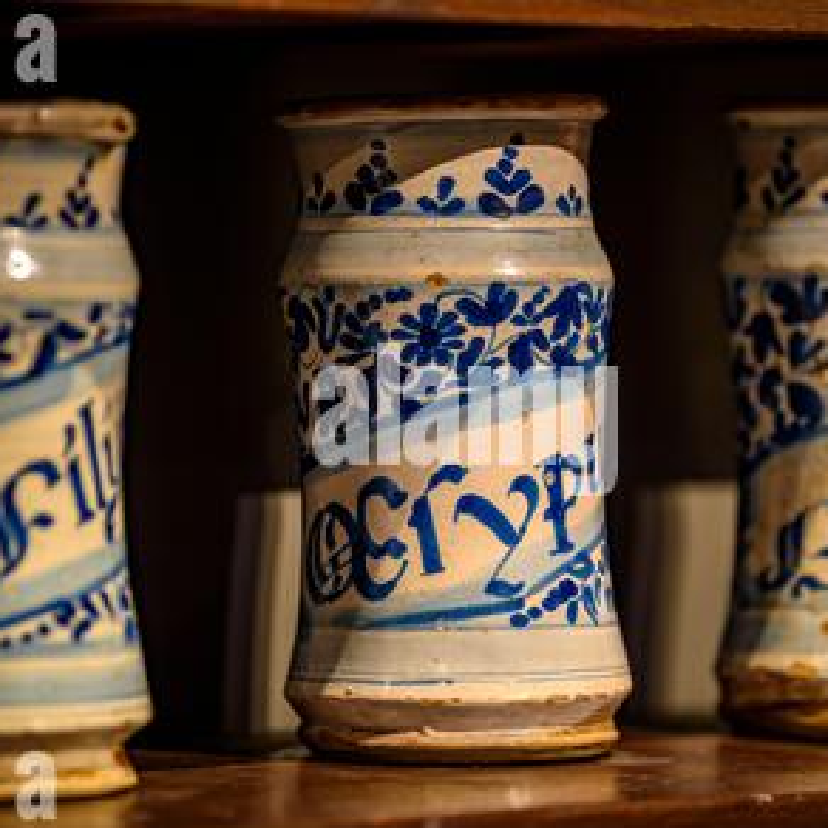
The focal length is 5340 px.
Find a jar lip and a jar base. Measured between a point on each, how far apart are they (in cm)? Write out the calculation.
Jar lip: pixel (446, 109), depth ~ 207.5 cm
Jar base: pixel (457, 727), depth ~ 209.4 cm
Difference in the image plane ~ 24.1 cm
Depth difference = 209.4 - 207.5 = 1.9 cm
Straight-line distance = sqrt(difference in the image plane**2 + depth difference**2) = sqrt(24.1**2 + 1.9**2) = 24.2 cm
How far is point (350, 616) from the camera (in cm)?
210.5
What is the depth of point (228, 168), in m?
2.26
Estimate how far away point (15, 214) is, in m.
1.97
